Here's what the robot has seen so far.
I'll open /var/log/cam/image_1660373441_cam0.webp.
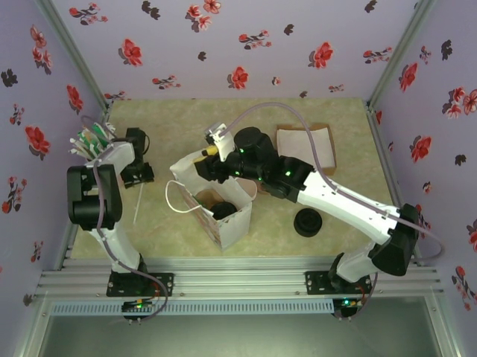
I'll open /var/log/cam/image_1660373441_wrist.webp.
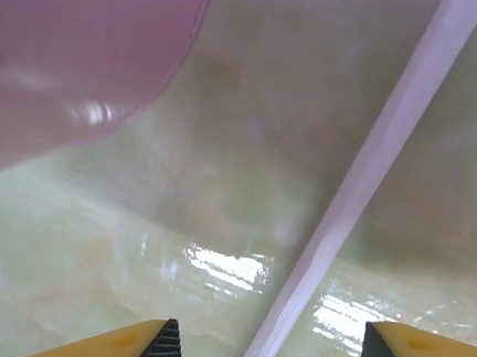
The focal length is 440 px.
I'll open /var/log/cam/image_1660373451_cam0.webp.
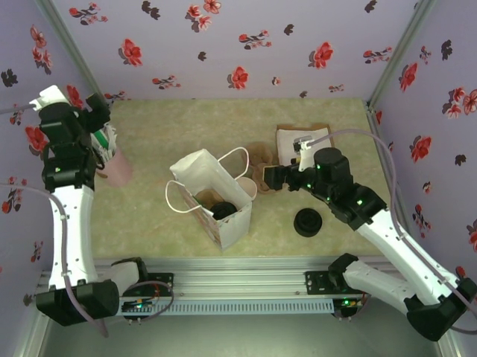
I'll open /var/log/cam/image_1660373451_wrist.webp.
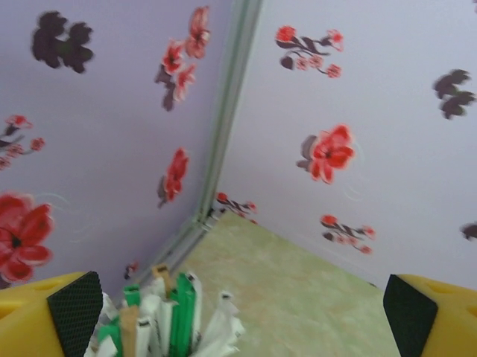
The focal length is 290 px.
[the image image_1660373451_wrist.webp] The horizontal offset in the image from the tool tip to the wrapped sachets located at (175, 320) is 68 mm left.
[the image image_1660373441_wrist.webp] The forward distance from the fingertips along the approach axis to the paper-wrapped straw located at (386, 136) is 22 mm.
